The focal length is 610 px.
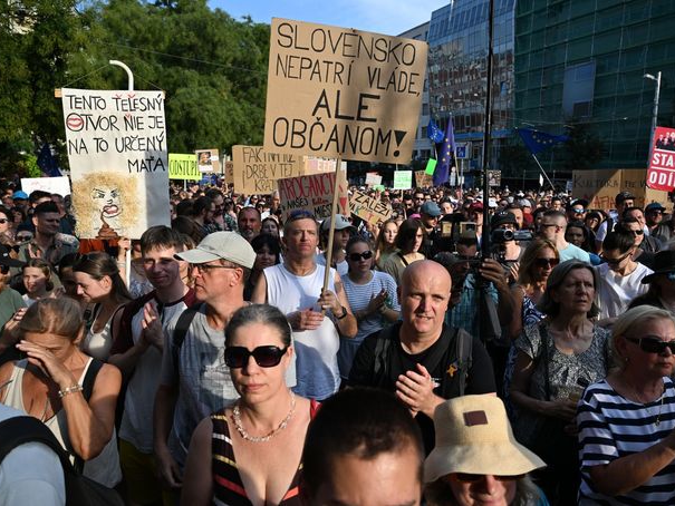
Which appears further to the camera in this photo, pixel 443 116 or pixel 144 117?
pixel 443 116

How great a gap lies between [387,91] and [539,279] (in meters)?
1.77

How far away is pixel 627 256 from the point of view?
5.03 metres

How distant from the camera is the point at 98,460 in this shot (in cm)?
275

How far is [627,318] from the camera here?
103 inches

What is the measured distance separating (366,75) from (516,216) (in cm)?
407

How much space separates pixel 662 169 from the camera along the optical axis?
9346 mm

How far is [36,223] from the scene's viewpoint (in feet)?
21.6

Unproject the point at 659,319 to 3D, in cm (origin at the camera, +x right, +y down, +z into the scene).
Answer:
(134, 28, 252)

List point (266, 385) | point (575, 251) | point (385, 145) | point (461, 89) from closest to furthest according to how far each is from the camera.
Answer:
point (266, 385), point (385, 145), point (575, 251), point (461, 89)

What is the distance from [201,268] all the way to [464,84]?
2820 inches

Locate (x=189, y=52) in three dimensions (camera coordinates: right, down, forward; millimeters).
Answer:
(-8686, -11730, 35842)

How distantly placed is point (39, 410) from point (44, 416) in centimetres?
4

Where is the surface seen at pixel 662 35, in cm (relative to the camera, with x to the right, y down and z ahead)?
(2291, -1539, 4272)

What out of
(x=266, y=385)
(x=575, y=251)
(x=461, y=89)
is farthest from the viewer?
(x=461, y=89)

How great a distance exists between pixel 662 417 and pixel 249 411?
166 cm

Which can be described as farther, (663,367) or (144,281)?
(144,281)

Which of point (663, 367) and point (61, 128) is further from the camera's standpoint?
point (61, 128)

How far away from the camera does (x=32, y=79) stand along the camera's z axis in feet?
54.5

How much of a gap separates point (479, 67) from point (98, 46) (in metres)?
53.9

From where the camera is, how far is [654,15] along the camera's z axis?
4307cm

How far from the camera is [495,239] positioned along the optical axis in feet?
15.9

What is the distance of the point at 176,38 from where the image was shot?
115 ft
